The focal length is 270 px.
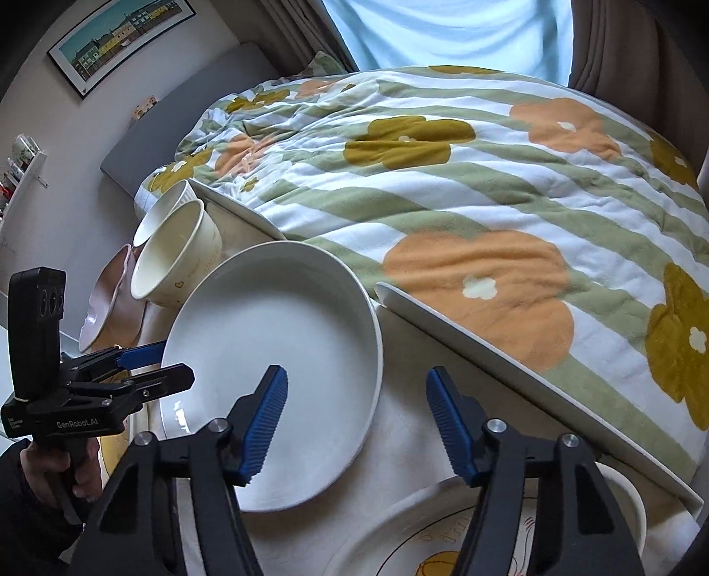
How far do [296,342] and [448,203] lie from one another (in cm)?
34.1

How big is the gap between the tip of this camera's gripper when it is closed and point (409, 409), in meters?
0.033

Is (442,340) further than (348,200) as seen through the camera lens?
No

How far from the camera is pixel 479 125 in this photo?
1.500 feet

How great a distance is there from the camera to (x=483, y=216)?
367 mm

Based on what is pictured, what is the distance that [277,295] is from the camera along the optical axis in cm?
18.5

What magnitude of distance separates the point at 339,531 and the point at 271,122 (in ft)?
3.454

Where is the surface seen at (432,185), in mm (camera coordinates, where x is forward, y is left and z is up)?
(408, -127, 189)

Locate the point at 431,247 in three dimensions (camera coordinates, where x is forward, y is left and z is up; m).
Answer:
(0.372, -0.109, 0.074)

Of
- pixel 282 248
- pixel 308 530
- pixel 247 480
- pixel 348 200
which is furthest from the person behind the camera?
pixel 348 200

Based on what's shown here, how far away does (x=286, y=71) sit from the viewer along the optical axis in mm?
1085

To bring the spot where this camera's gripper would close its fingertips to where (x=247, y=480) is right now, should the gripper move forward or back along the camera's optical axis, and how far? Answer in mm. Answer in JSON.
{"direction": "back", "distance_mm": 71}

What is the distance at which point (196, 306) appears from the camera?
0.607ft

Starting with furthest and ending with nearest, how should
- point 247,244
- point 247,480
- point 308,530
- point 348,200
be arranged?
point 348,200
point 247,244
point 308,530
point 247,480

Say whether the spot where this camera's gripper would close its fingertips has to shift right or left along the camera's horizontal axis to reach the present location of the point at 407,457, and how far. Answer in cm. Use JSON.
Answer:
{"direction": "right", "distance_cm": 2.5}

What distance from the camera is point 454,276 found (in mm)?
342

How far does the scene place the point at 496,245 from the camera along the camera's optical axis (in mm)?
339

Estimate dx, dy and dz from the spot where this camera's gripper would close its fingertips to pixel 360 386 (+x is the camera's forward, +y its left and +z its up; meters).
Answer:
(0.009, -0.002, -0.009)

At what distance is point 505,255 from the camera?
328 mm

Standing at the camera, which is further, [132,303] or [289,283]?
[132,303]

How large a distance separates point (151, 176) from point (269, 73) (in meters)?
0.871

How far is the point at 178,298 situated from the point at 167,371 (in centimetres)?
8.5

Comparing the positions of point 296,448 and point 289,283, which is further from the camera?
point 289,283

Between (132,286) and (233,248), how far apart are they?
11.2 cm

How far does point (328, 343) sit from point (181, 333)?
11.8 cm

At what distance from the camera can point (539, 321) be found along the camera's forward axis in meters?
0.271

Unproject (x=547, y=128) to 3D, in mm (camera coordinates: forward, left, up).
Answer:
(390, -419, 374)
